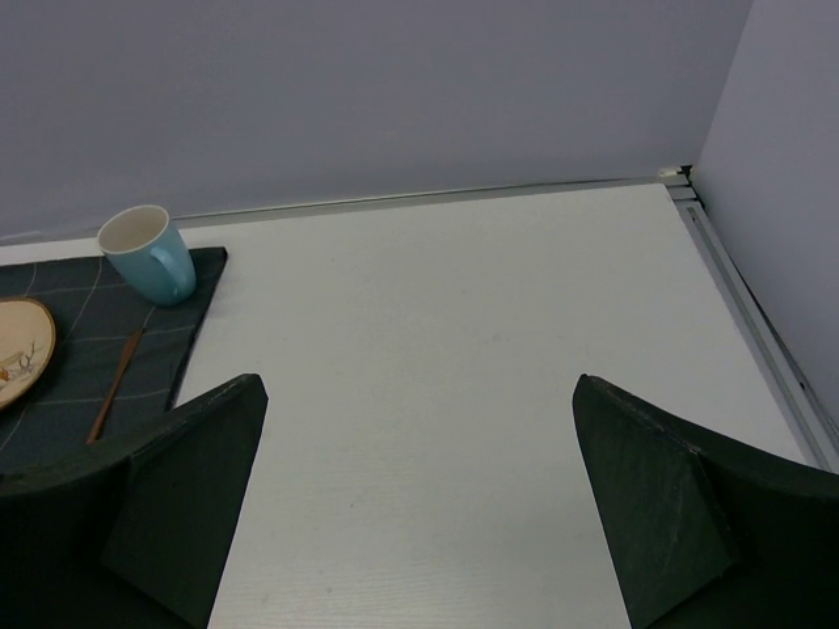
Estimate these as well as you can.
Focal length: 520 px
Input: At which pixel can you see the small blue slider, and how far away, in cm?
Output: I can't spot any small blue slider.
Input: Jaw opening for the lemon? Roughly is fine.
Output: I can't answer that: there isn't a lemon in the photo.
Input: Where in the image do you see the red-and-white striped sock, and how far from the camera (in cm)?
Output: I can't see the red-and-white striped sock here.
